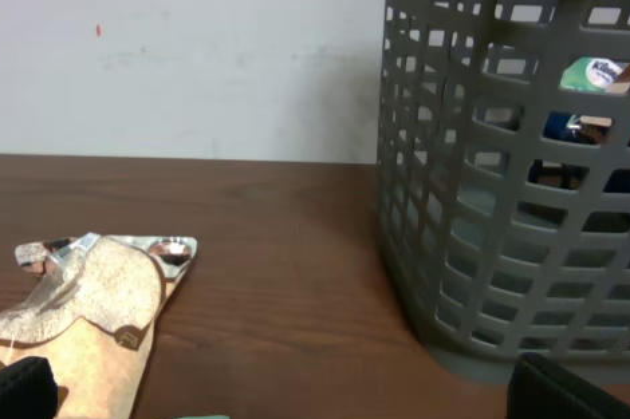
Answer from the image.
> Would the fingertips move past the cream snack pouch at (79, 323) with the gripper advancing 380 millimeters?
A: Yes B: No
A
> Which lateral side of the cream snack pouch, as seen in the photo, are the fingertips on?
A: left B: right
B
